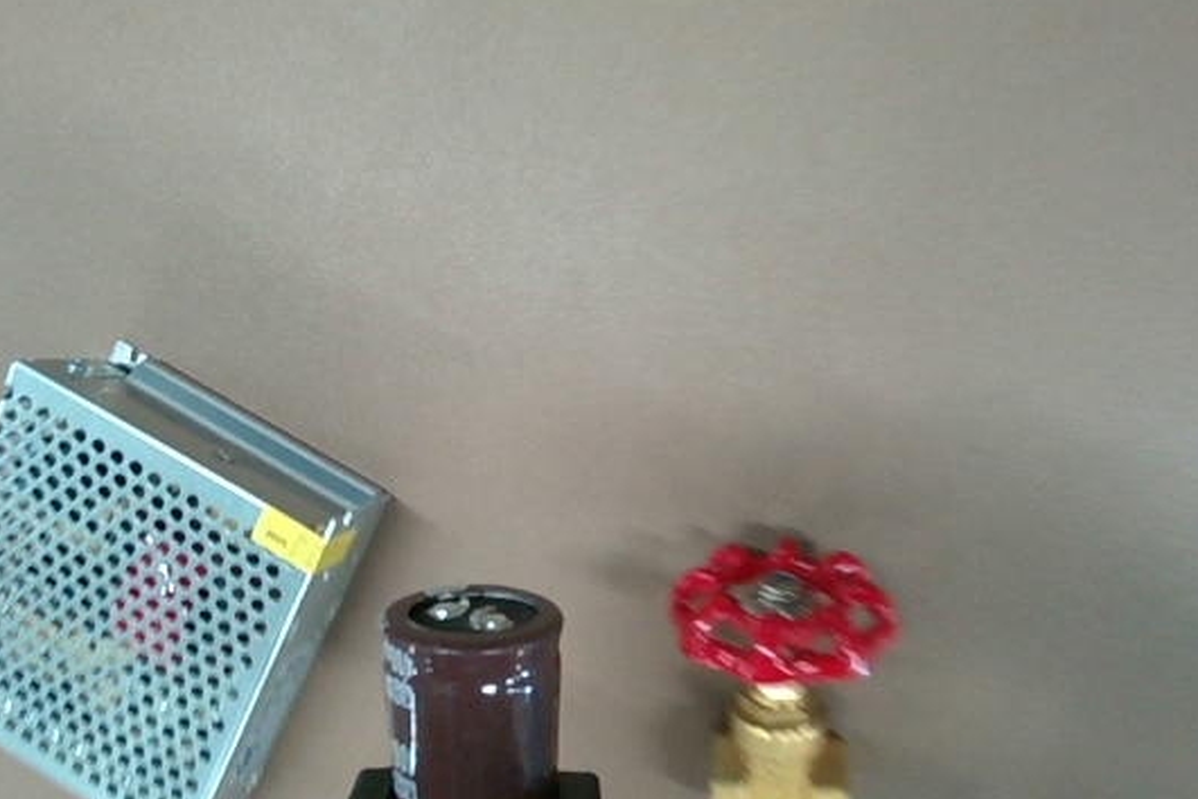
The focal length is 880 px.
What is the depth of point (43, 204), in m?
0.261
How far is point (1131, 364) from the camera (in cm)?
20.6
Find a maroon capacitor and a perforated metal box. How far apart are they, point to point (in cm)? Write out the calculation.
Maroon capacitor: pixel (470, 653), depth ≈ 13.2 cm
Perforated metal box: pixel (159, 551), depth ≈ 23.0 cm
Offset across the image ≈ 9.0 cm
Depth offset = 23.0 - 13.2 = 9.8 cm
Straight-line distance = √(offset across the image² + depth offset²) = √(9.0² + 9.8²) = 13.3 cm
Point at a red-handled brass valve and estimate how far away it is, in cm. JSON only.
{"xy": [781, 619], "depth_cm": 19.6}
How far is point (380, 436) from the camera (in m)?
0.251
